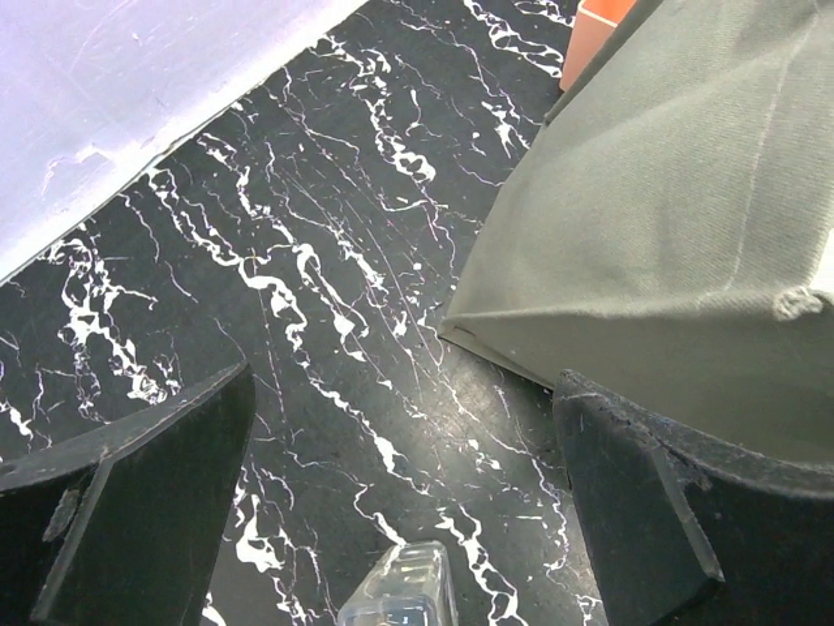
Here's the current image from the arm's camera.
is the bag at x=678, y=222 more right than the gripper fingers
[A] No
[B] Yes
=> [B]
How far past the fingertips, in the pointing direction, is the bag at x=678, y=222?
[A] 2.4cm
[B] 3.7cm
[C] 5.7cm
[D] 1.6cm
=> [C]
